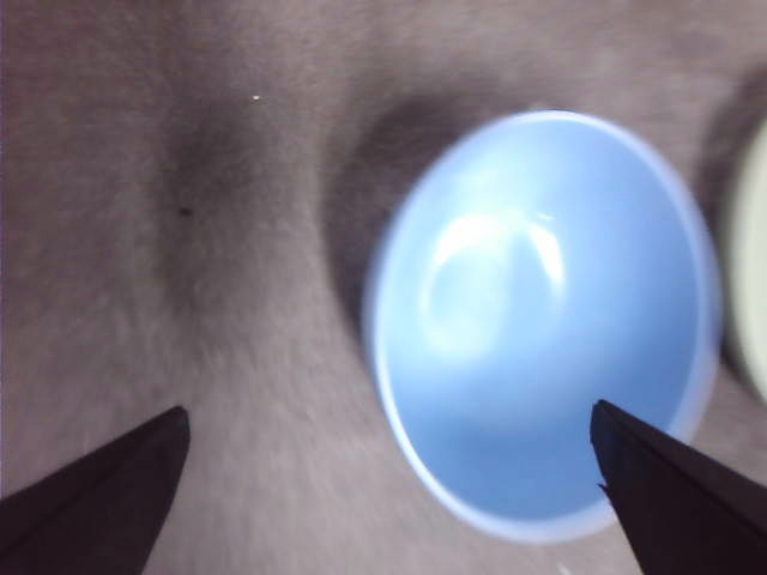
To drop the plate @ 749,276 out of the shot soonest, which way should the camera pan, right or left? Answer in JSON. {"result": "left"}
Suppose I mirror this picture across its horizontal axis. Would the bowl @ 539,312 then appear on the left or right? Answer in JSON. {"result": "right"}
